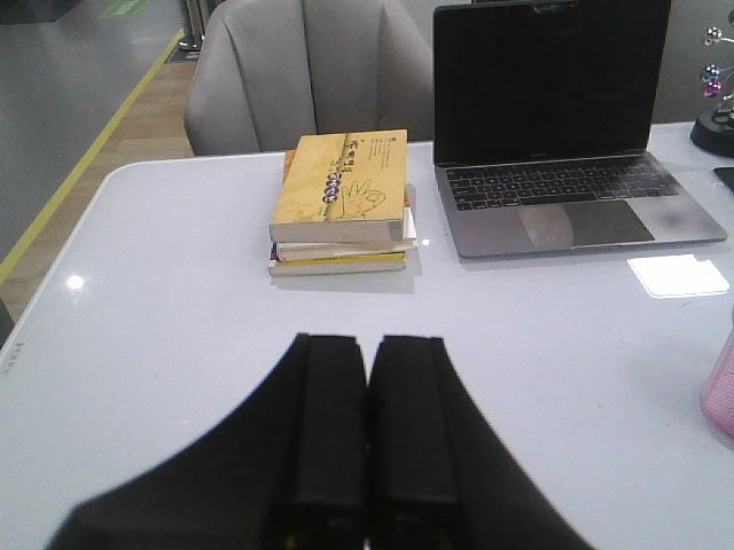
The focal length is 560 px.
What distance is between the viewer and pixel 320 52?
3.552 feet

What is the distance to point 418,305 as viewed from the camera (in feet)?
1.915

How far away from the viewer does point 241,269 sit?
0.645 meters

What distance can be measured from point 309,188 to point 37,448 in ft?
1.194

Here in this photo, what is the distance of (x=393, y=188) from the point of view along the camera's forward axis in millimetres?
637

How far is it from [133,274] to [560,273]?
47.7 centimetres

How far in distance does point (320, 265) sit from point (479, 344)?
0.641 ft

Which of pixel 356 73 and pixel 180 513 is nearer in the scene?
pixel 180 513

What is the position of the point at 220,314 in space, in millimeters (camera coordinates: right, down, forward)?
(-154, 68, 588)

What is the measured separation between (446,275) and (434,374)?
524mm

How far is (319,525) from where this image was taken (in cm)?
7.0

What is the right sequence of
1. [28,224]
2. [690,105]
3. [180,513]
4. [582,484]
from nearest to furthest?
[180,513] → [582,484] → [690,105] → [28,224]

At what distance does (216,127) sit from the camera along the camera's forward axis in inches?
39.48

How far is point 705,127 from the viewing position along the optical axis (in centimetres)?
80.3

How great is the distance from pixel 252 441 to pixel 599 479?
1.390ft

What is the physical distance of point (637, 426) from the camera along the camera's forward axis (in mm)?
460

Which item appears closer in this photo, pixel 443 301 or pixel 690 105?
pixel 443 301

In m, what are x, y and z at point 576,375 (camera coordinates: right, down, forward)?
(0.185, 0.112, 0.504)

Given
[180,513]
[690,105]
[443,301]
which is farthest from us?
[690,105]

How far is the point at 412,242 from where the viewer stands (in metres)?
0.622

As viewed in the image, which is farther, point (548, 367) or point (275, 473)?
point (548, 367)

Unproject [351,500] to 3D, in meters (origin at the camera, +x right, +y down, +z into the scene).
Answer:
(-0.002, 0.031, 0.070)

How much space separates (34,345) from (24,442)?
11.8 cm
